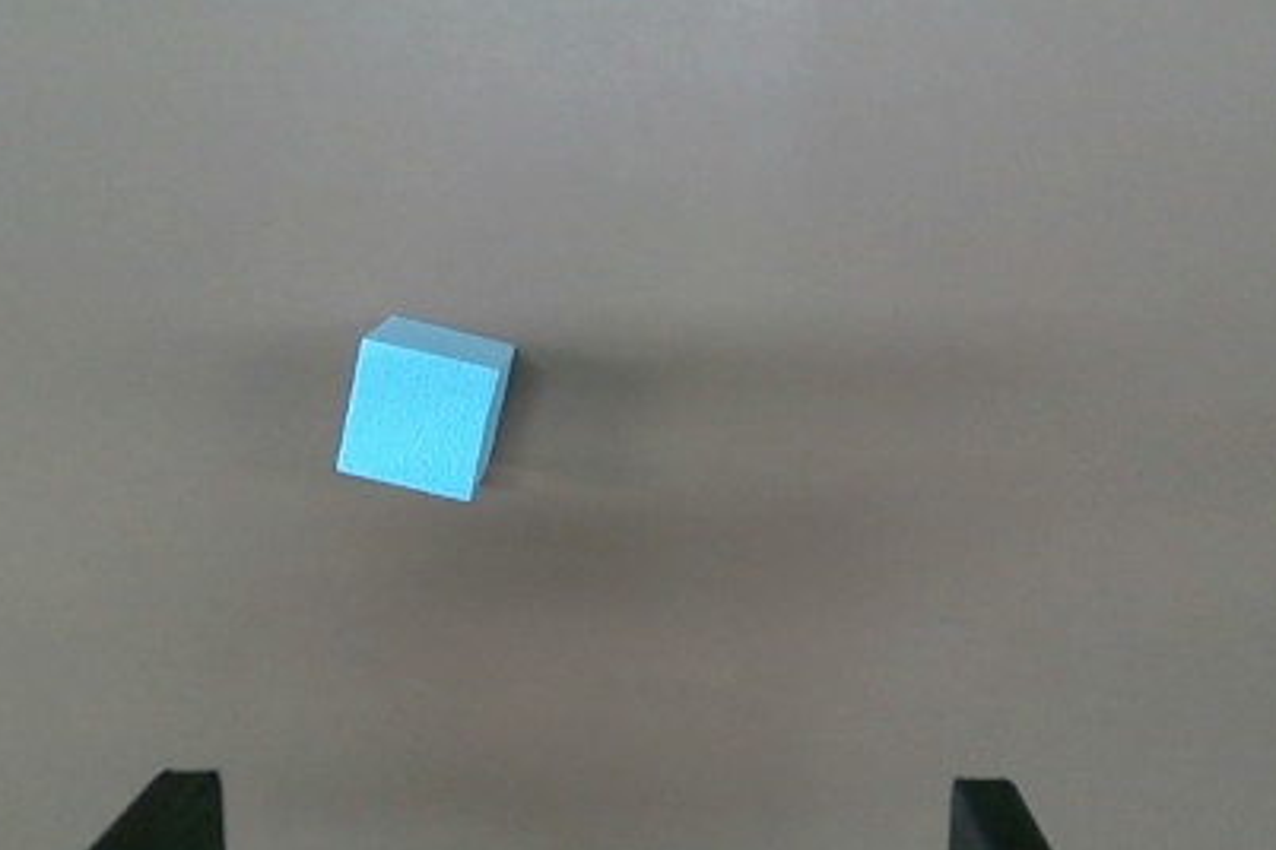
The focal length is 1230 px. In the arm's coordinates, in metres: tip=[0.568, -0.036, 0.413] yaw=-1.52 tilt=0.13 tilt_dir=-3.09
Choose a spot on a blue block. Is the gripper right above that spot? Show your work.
Blue block: at (430, 385)
Spot straight below the gripper: (647, 277)
Offset right in the image ≈ -0.093 m
Offset up in the image ≈ -0.034 m
Image right, in the arm's axes = (cos(yaw), sin(yaw)) = (cos(-1.52), sin(-1.52)) = (0.051, -0.999)
Image up, in the arm's axes = (-sin(yaw), cos(yaw)) = (0.999, 0.051)
Move = offset right × image right + offset up × image up = -0.093 × (0.051, -0.999) + (-0.034) × (0.999, 0.051) = (-0.039, 0.091) m
Goal = tip + move = (0.568, -0.036) + (-0.039, 0.091) = (0.529, 0.055) m
Length of the move = √((-0.039)² + 0.091²) = 0.099 m
Lined up (within 0.02 m)? 0.099 ≥ 0.02, so no
